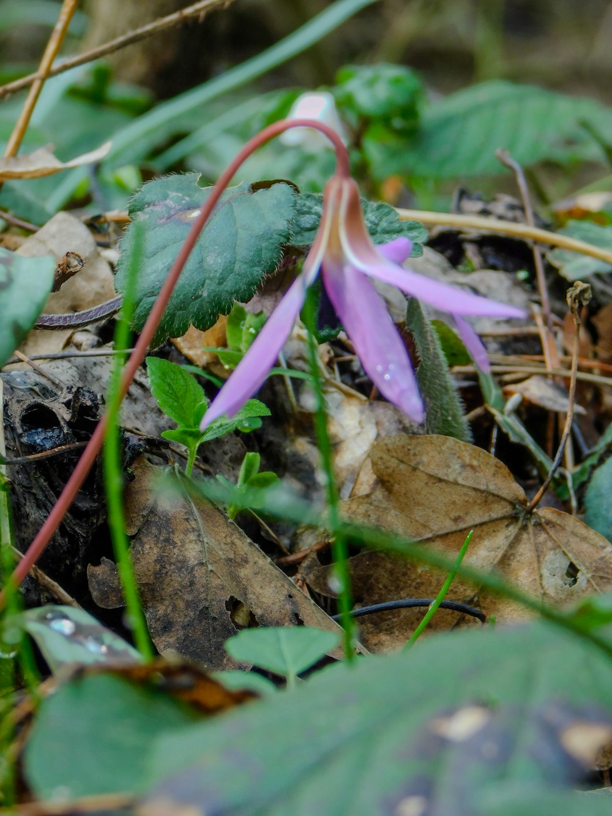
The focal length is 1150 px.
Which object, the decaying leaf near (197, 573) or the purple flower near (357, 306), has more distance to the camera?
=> the decaying leaf
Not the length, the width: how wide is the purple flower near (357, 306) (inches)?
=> 2.0 inches
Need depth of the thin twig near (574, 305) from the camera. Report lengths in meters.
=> 0.244 meters
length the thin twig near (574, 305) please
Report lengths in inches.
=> 1.9 inches
